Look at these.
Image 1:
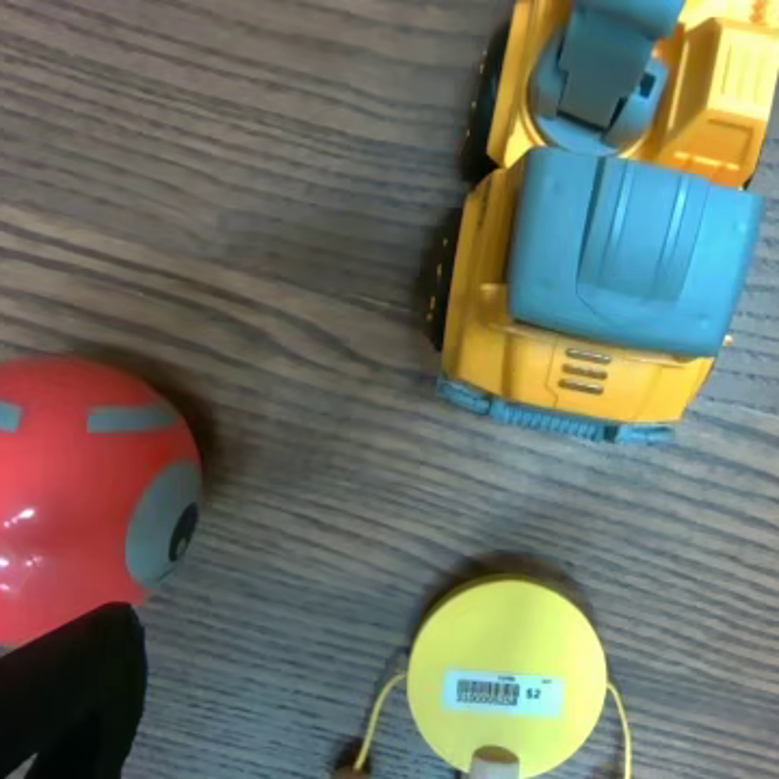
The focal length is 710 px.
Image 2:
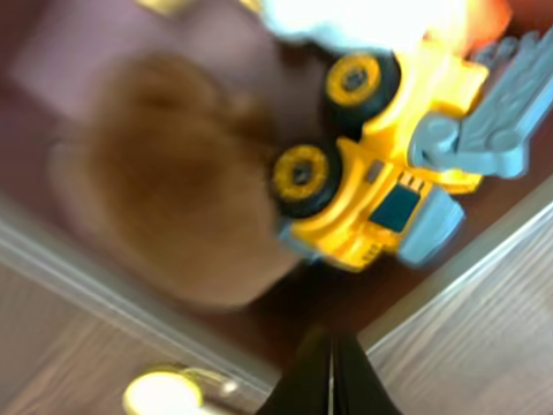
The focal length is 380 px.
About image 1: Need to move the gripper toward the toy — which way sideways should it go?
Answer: Left.
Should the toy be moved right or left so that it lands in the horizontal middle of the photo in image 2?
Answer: Left.
